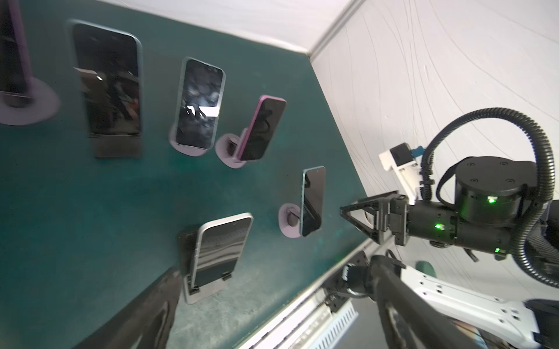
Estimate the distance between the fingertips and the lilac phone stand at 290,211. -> around 16.6 inches
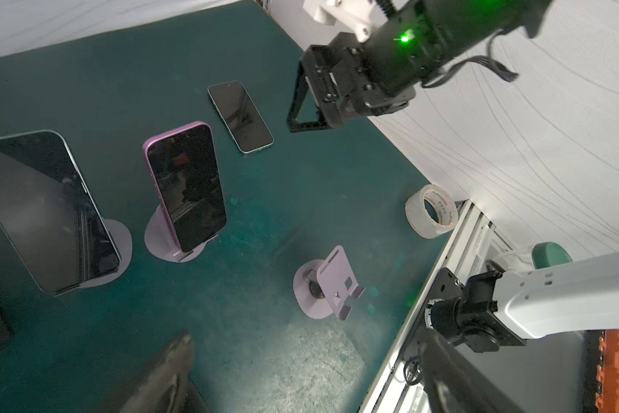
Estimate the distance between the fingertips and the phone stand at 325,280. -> around 9.4 inches
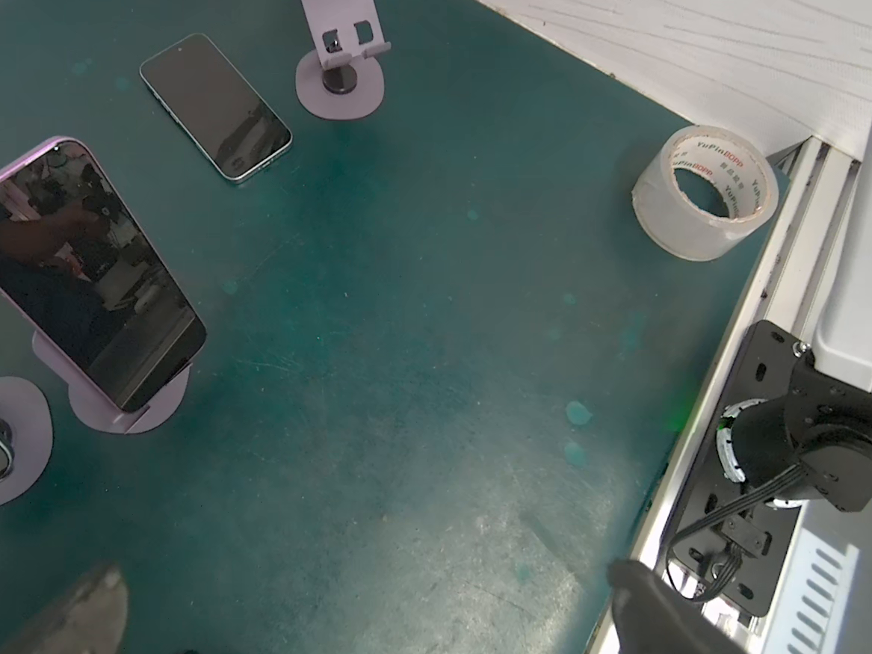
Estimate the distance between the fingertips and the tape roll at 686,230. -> around 16.4 inches
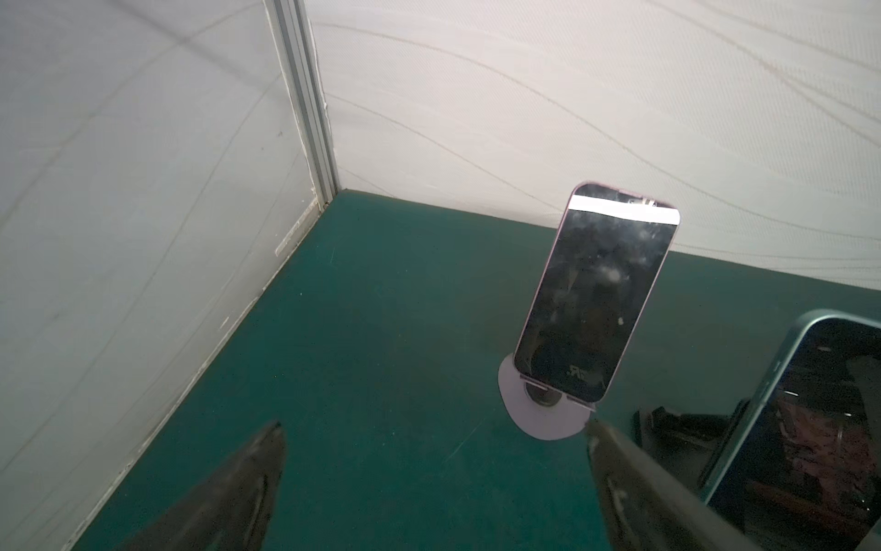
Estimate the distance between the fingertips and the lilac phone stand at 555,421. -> around 9.0 inches
